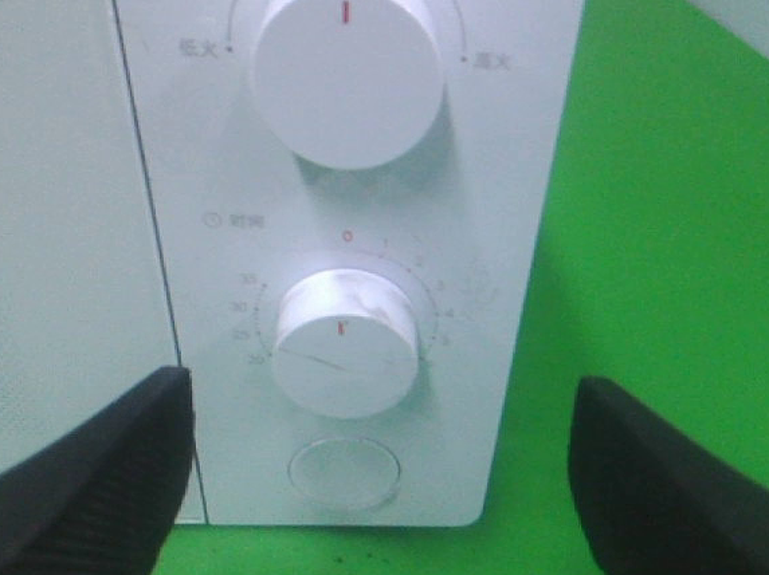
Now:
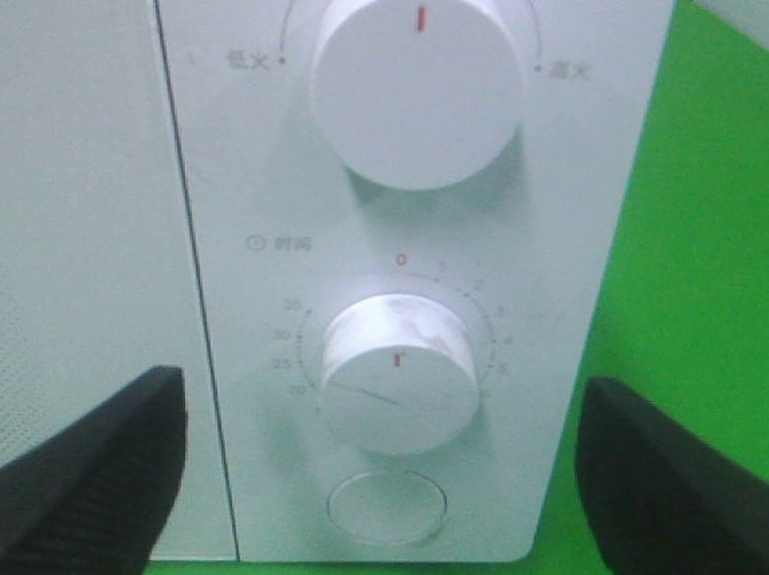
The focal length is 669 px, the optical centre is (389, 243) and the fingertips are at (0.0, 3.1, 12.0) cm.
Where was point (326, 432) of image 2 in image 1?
[284, 398]
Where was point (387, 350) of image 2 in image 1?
[331, 319]
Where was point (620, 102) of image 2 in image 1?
[540, 90]
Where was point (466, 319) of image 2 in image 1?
[409, 293]
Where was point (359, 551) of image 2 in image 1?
[320, 515]
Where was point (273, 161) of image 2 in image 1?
[225, 143]
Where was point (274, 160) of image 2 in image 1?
[226, 141]
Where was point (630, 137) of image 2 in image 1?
[552, 123]
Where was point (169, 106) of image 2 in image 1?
[128, 91]
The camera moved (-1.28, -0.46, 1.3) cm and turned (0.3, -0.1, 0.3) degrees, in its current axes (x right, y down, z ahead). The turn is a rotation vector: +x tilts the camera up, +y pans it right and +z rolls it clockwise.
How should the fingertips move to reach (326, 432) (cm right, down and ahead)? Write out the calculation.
In image 1: (284, 398)
Lens distortion: small
Without the rotation = (284, 398) rotated by (-0.3, 0.1, -0.3) degrees = (286, 402)
Shift in x = 286 − 326 = -40 px
Pixels from centre = 286 − 389 = -103 px
Depth = (focal length × move right − pixels from centre × move ahead) / shift = (669 × (-1.28) − (-103) × 1.3) / (-40) = (-856.32 − (-133.9)) / (-40) = -722.42 / (-40) = 18.1 cm
Right of the camera = (x − centre x) × depth / focal length = (326 − 389) × 18.1 / 669 = -1.7 cm
Down from the camera = (y − centre y) × depth / focal length = (432 − 243) × 18.1 / 669 = 5.1 cm
Offset = (right, down, depth) − fingertips = (-1.7, 5.1, 18.1) − (0.0, 3.1, 12.0) = (-1.7, 2.0, 6.1) cm
Is that point where the fingertips would close? no
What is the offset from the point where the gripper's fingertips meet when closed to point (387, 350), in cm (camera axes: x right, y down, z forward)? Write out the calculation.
In image 1: (331, 319)
Lens distortion: small
Without the rotation = (331, 319) rotated by (-0.3, 0.1, -0.3) degrees = (333, 323)
Shift in x = 333 − 387 = -54 px
Pixels from centre = 333 − 389 = -56 px
Depth = (focal length × move right − pixels from centre × move ahead) / shift = (669 × (-1.28) − (-56) × 1.3) / (-54) = (-856.32 − (-72.8)) / (-54) = -783.52 / (-54) = 14.5 cm
Right of the camera = (x − centre x) × depth / focal length = (387 − 389) × 14.5 / 669 = 0.0 cm
Down from the camera = (y − centre y) × depth / focal length = (350 − 243) × 14.5 / 669 = 2.3 cm
Offset = (right, down, depth) − fingertips = (0.0, 2.3, 14.5) − (0.0, 3.1, 12.0) = (0.0, -0.8, 2.5) cm
Is that point where the fingertips would close? no
